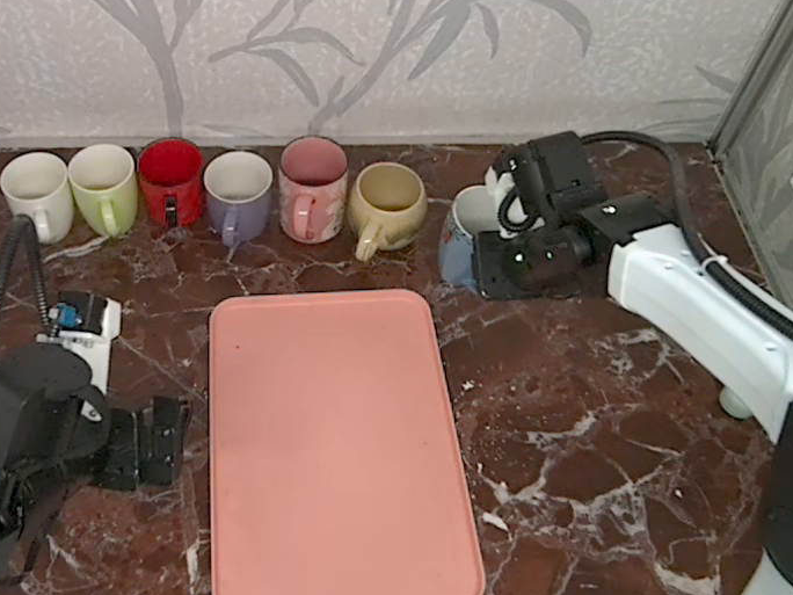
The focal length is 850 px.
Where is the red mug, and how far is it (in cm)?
(172, 171), 109.8 cm
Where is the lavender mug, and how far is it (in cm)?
(239, 184), 112.3 cm
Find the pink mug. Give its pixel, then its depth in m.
(312, 182), 1.031 m
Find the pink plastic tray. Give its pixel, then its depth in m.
(334, 451), 0.932 m
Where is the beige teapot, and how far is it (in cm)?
(386, 200), 110.8 cm
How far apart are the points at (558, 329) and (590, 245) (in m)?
0.41
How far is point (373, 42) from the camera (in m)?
1.16
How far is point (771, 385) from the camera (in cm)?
51.5
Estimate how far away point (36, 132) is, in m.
1.27
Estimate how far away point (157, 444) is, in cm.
64.6
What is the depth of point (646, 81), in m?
1.21
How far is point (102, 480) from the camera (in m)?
0.63
